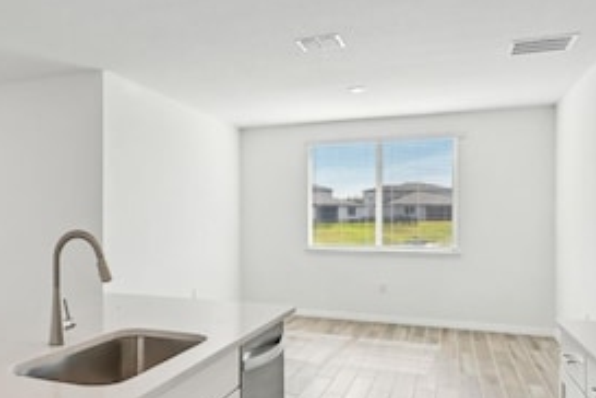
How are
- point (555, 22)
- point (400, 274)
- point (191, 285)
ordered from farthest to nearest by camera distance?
point (400, 274)
point (191, 285)
point (555, 22)

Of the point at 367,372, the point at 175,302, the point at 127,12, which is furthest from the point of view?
the point at 367,372

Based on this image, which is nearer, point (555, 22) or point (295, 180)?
point (555, 22)

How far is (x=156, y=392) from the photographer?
1403 millimetres

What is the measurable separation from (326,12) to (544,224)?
466 cm

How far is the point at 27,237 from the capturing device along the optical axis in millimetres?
4946

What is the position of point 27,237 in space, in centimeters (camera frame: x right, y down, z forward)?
(-258, 36, 495)

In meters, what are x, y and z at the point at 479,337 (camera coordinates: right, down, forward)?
(1.86, 1.55, 7.00)

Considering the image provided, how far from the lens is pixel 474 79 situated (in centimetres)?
584

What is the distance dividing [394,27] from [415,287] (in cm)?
423

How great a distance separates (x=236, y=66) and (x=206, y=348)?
3437 mm

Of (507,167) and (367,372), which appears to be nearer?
(367,372)

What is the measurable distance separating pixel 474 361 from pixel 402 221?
7.57 ft

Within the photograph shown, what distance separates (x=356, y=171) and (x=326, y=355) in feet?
9.52

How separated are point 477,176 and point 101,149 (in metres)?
4.65

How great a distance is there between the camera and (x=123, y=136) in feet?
16.7

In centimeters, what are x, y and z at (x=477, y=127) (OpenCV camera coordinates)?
(196, -83, 756)

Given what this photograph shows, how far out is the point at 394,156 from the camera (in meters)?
7.80

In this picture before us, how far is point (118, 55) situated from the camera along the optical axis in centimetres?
434

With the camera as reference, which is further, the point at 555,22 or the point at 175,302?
the point at 555,22

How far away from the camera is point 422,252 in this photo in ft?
25.0

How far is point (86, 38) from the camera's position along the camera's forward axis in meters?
3.86

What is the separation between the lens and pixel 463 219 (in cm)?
759
